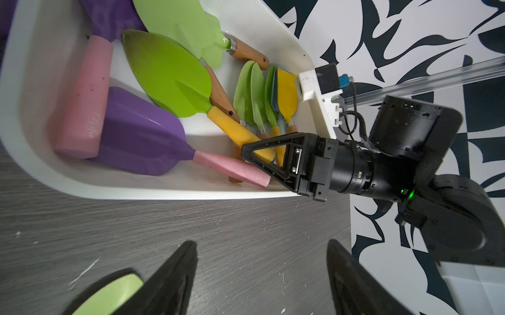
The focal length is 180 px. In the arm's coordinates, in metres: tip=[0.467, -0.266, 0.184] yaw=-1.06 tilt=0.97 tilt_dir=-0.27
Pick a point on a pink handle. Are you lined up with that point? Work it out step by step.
Pink handle: pixel (77, 138)
Where the gripper would land if it went straight down: (160, 213)
Offset right in the picture ≈ -0.075 m
Offset up in the picture ≈ 0.065 m
Picture right, in the arm's axes = (cos(yaw), sin(yaw)) = (cos(-1.06), sin(-1.06)) = (0.489, -0.872)
Picture up, in the arm's axes = (-sin(yaw), cos(yaw)) = (0.872, 0.489)
Move = offset right · picture right + offset up · picture up = -0.075 · (0.489, -0.872) + 0.065 · (0.872, 0.489) = (0.020, 0.097) m
Goal = tip + move = (0.467, -0.266) + (0.020, 0.097) = (0.487, -0.169) m
Distance to move = √(0.020² + 0.097²) = 0.099 m
Lined up (within 0.02 m)? 0.099 ≥ 0.02, so no
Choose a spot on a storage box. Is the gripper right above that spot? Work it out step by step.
Storage box: pixel (55, 36)
Where the gripper would land if it went straight down: (160, 213)
Offset right in the picture ≈ -0.097 m
Offset up in the picture ≈ 0.150 m
Picture right, in the arm's axes = (cos(yaw), sin(yaw)) = (cos(-1.06), sin(-1.06)) = (0.489, -0.872)
Picture up, in the arm's axes = (-sin(yaw), cos(yaw)) = (0.872, 0.489)
Move = offset right · picture right + offset up · picture up = -0.097 · (0.489, -0.872) + 0.150 · (0.872, 0.489) = (0.083, 0.158) m
Goal = tip + move = (0.467, -0.266) + (0.083, 0.158) = (0.550, -0.108) m
Distance to move = √(0.083² + 0.158²) = 0.178 m
Lined up (within 0.02 m)? 0.178 ≥ 0.02, so no
